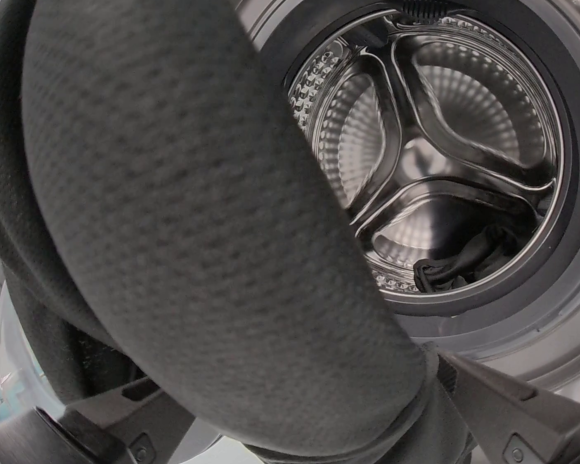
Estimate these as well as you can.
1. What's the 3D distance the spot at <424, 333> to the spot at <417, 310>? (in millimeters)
approximately 39 mm
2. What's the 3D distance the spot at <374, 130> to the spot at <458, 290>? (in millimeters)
approximately 330 mm
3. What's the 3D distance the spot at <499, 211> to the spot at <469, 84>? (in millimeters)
approximately 237 mm
